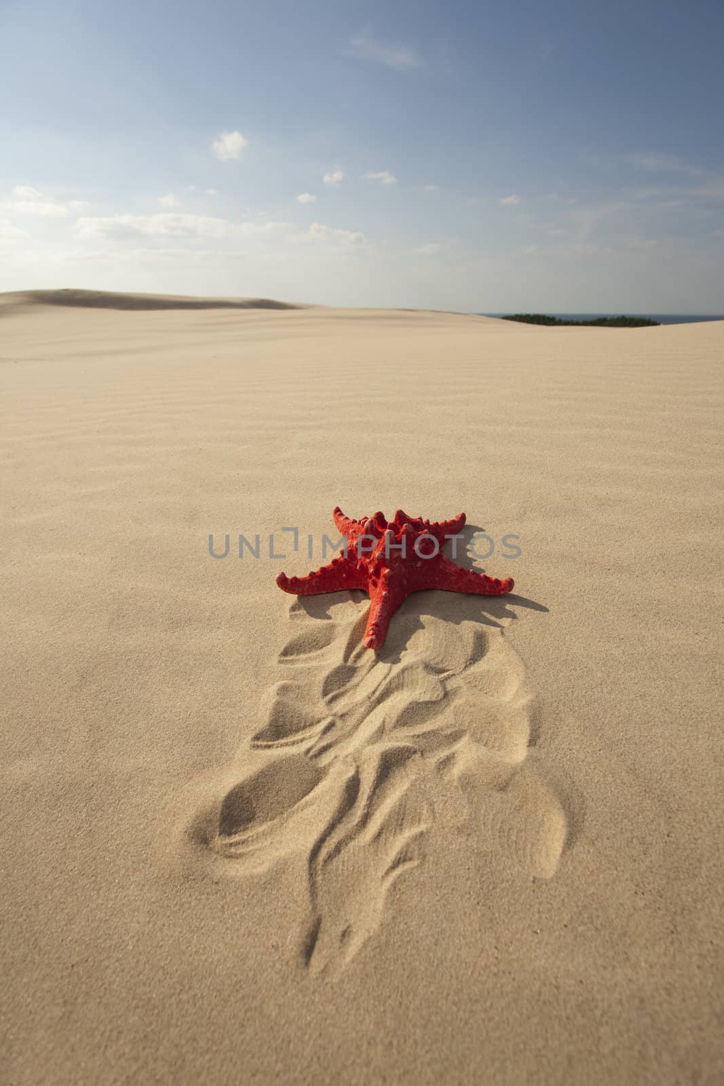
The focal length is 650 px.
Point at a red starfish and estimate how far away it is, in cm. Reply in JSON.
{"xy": [392, 566], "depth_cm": 51.9}
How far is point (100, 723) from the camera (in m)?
0.446
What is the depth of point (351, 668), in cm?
47.2
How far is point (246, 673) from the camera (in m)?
0.480
